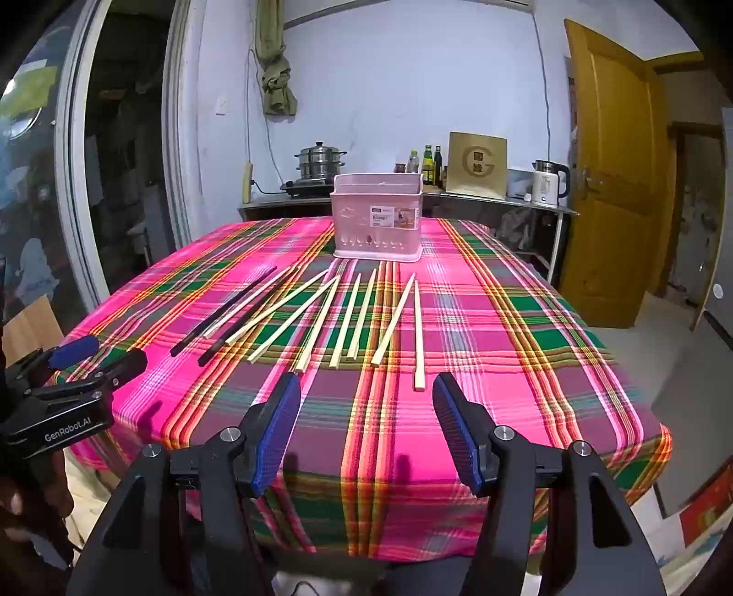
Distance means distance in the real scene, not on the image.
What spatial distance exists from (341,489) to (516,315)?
26.0cm

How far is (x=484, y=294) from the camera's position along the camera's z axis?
0.340m

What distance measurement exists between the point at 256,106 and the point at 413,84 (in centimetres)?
97.5

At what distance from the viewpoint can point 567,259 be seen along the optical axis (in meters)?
1.263

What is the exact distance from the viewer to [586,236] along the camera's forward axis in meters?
1.178

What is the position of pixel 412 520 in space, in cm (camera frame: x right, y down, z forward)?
(3.4, 14.7, 15.3)

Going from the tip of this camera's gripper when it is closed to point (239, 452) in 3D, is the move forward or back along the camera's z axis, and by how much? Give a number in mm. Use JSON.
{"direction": "back", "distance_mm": 61}

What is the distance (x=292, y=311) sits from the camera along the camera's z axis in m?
0.316

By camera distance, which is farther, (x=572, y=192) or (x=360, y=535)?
(x=572, y=192)

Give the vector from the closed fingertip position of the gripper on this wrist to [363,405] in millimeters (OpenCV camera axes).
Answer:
(-2, 34, 65)

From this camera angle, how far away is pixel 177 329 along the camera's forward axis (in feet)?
0.933

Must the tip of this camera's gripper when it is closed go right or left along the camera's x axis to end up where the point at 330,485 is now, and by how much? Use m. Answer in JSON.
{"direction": "left", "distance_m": 0.022}

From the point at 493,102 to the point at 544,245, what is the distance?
95.4 centimetres

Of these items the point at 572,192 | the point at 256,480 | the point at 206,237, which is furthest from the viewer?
the point at 572,192

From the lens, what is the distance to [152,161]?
1845mm

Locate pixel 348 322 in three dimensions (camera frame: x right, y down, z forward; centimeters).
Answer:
(-1.6, 1.5, 29.2)

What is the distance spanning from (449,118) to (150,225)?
2.154 m

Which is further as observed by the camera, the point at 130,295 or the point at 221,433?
the point at 130,295

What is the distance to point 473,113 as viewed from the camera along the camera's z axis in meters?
1.336

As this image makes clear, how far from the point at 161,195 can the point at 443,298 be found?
1951 millimetres

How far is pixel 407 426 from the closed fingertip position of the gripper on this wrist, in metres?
0.069

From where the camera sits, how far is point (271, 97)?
1.388 m

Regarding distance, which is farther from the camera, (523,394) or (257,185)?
(257,185)

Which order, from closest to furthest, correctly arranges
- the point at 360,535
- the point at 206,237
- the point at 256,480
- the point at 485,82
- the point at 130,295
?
the point at 256,480 < the point at 360,535 < the point at 130,295 < the point at 206,237 < the point at 485,82

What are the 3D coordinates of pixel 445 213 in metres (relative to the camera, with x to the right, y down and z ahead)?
(0.483, -0.565, 1.580)

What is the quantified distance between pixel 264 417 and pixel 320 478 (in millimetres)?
92

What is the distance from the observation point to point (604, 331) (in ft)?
4.488
